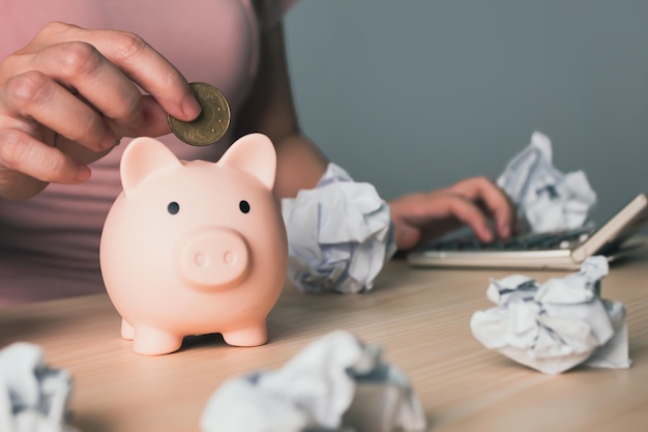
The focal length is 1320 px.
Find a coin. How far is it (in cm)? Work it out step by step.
Pixel: (205, 119)
Edge pixels: (187, 143), (219, 90)
Apparent span = √((219 - 187)² + (143 - 90)²) = 62 px
Physical span ≈ 2.9 cm
Distance from the camera = focal length · physical span / apparent span = 1320 · 2.9 / 62 = 61.7 cm
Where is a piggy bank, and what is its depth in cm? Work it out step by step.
Pixel: (195, 246)
Edge pixels: (170, 351), (238, 140)
Apparent span = √((238 - 170)² + (351 - 140)²) = 222 px
Physical span ≈ 9.6 cm
Distance from the camera = focal length · physical span / apparent span = 1320 · 9.6 / 222 = 57.1 cm
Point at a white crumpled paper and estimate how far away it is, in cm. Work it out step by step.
Pixel: (555, 320)
Edge pixels: (472, 316), (625, 326)
Apparent span = √((625 - 472)² + (326 - 316)²) = 153 px
Physical span ≈ 6.1 cm
Distance from the camera = focal length · physical span / apparent span = 1320 · 6.1 / 153 = 52.6 cm
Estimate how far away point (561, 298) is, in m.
0.529
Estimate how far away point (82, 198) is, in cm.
91.1
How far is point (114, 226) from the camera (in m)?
0.579
